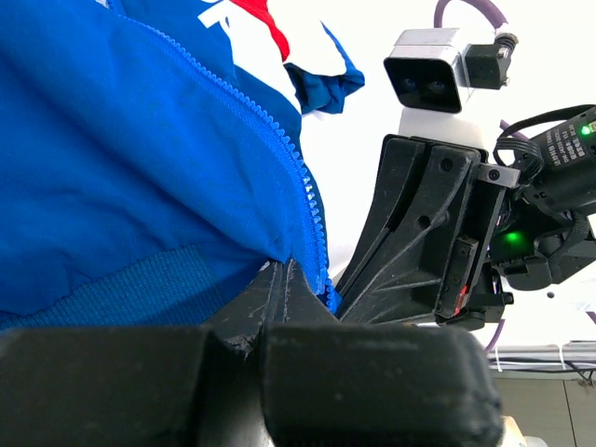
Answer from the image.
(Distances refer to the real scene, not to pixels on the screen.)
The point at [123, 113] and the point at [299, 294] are 97 mm apart.
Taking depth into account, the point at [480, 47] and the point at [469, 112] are 35 mm apart.
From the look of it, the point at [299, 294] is 104 mm from the camera.
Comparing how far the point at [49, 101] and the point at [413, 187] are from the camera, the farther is the point at [413, 187].
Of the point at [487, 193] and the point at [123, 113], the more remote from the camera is the point at [487, 193].
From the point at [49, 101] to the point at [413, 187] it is 180 mm.
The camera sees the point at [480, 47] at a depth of 183 mm.
